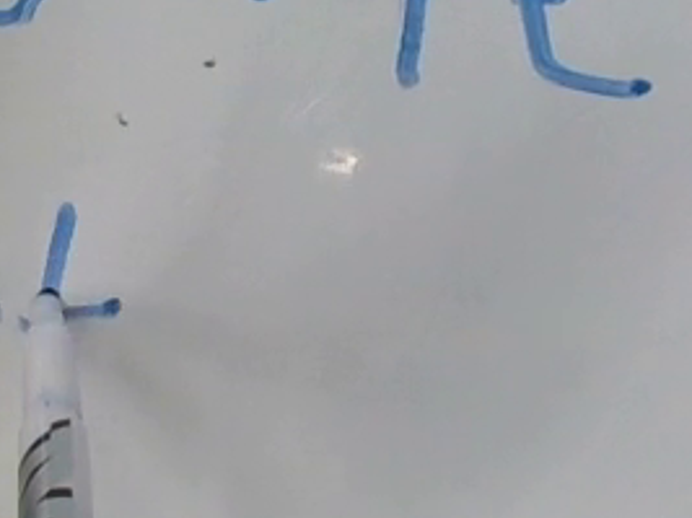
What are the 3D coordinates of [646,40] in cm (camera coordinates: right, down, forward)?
(3.9, -2.9, 16.6)

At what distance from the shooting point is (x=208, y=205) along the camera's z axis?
17.1 cm

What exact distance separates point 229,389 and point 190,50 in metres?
0.061

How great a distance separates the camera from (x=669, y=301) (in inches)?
7.55

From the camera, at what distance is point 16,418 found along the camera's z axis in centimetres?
19.0

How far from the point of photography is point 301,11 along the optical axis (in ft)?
0.515

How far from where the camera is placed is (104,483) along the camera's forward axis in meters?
0.201

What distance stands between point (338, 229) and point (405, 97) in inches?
0.90

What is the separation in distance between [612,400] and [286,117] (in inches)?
3.09

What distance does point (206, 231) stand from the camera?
0.173 m

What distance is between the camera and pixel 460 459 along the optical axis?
20.6 cm

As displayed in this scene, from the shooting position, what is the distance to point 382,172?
17.2 centimetres

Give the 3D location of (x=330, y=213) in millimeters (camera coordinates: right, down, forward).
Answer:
(-3, -7, 175)

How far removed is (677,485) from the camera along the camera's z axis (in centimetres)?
21.5

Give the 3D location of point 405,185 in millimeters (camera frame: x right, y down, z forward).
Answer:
(8, -11, 174)

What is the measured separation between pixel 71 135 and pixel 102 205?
1.3 centimetres

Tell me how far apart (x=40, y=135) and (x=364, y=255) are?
5.3 cm

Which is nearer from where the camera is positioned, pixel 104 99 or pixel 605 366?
pixel 104 99

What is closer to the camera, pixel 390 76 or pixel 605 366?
pixel 390 76

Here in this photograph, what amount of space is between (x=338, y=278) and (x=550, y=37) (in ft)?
0.151
